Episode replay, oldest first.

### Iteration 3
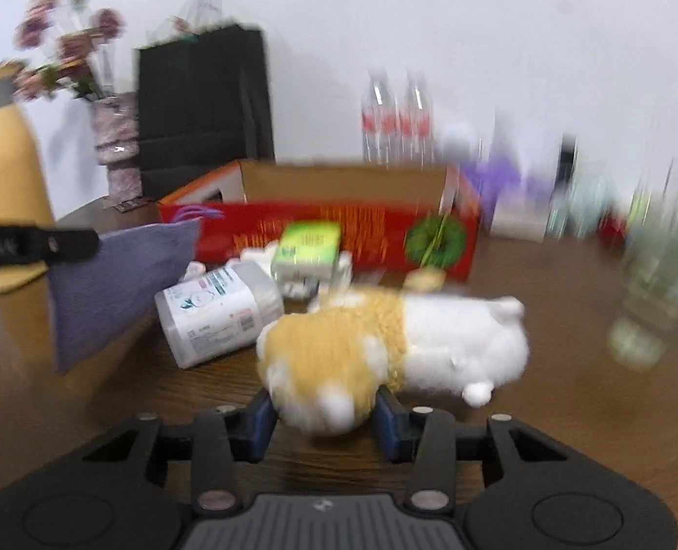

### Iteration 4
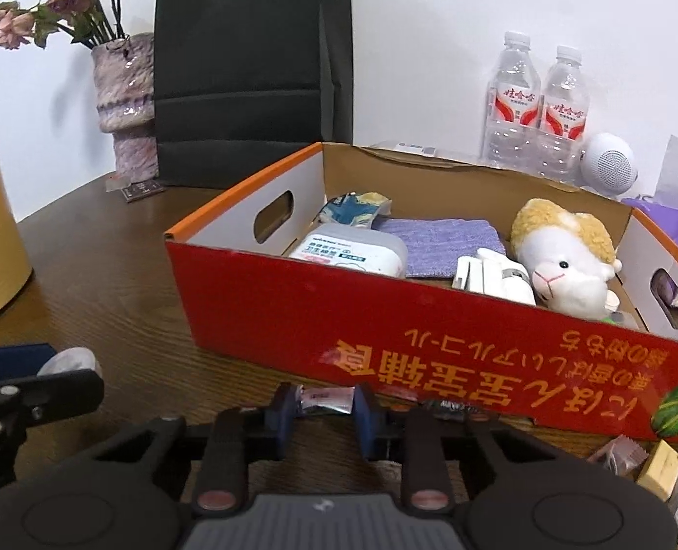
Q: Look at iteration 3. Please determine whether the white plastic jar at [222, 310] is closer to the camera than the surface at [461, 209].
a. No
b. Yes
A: b
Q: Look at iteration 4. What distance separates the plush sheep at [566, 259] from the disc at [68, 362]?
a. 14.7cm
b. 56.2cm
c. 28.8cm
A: c
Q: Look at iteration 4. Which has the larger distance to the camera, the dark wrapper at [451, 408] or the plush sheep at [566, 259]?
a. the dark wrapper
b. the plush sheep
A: b
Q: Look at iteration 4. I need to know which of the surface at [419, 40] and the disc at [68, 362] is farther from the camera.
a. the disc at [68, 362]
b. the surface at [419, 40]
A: b
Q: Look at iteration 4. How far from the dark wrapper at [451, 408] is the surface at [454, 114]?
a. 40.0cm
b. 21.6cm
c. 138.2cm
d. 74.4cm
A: a
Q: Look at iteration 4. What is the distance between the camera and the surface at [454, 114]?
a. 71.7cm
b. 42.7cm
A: b
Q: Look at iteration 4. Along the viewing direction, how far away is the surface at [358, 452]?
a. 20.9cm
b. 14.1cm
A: b
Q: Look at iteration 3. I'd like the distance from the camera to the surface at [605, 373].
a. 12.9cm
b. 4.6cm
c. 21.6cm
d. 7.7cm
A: c
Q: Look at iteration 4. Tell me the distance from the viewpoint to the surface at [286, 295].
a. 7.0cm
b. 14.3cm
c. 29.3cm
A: b
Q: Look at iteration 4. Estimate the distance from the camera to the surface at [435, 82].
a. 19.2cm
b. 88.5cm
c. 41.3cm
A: c
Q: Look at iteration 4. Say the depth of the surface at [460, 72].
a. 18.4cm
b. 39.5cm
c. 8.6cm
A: b
